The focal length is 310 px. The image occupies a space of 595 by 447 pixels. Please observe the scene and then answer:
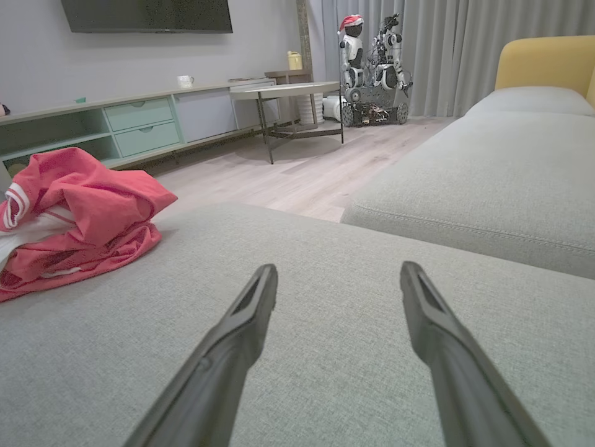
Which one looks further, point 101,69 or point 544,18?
point 544,18

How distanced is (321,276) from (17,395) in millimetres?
262

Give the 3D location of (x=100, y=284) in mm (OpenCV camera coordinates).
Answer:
(-221, 69, 364)

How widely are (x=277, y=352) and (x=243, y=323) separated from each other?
0.525 feet

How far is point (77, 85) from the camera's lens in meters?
2.02

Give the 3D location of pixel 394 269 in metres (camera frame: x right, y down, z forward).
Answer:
(0.101, 0.047, 0.306)

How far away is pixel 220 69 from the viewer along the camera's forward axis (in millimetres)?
2789

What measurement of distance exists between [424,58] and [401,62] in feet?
0.81

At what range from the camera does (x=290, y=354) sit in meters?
0.22

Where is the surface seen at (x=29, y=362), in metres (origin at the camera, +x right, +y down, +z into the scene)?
(-0.229, 0.119, 0.270)

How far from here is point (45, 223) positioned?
0.38m

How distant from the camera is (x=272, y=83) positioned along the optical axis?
285.8cm

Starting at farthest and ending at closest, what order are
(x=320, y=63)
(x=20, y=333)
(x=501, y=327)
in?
(x=320, y=63)
(x=20, y=333)
(x=501, y=327)

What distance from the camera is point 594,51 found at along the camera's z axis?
1749 mm

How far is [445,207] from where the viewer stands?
49.6 centimetres

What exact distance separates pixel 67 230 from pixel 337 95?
340.8cm

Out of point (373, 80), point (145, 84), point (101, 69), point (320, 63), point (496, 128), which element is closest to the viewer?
point (496, 128)

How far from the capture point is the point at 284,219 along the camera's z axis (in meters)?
0.48

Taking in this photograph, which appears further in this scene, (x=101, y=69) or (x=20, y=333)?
(x=101, y=69)

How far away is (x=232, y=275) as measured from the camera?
33.2 cm

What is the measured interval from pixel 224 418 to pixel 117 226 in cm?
38.6

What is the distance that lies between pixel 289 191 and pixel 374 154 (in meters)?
0.82
